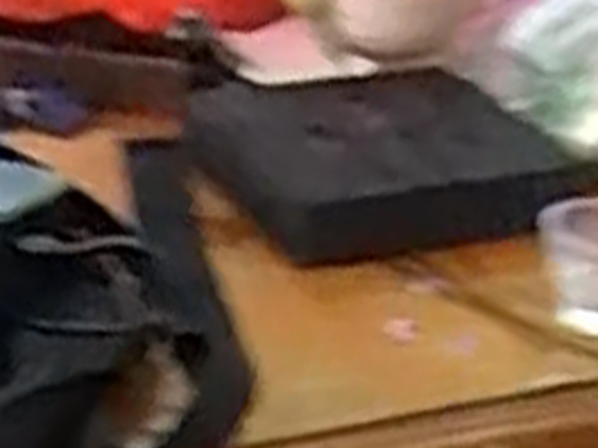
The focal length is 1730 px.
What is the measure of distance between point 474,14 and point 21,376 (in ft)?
1.223

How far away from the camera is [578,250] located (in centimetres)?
70.6

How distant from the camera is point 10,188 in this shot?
731mm

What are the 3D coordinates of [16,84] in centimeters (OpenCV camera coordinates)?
(-15.2, -7.5, 93.2)

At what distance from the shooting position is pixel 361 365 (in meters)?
0.681

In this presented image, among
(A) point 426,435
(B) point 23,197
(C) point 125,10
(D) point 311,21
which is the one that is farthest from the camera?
(C) point 125,10

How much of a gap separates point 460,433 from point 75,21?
16.57 inches

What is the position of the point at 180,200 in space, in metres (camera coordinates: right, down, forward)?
(-0.057, -0.011, 0.830)

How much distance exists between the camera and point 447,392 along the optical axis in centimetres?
66.8

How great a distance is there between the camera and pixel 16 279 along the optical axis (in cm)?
68.6

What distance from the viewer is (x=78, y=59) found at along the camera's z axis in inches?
37.39

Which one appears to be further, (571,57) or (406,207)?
(571,57)

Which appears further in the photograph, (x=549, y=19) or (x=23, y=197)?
(x=549, y=19)

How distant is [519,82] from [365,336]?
0.210 m

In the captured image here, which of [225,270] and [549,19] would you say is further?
[549,19]

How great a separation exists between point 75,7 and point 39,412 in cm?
41.1

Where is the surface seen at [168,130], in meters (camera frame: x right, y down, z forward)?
(-0.066, -0.048, 0.883)

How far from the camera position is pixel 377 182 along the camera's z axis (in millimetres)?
754

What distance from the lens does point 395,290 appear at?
0.730 m

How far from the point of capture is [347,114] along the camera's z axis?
32.17 inches

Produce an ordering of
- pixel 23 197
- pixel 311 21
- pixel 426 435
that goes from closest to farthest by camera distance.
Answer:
pixel 426 435, pixel 23 197, pixel 311 21

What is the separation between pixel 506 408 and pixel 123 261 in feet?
0.536

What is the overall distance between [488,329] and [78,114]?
30.8cm
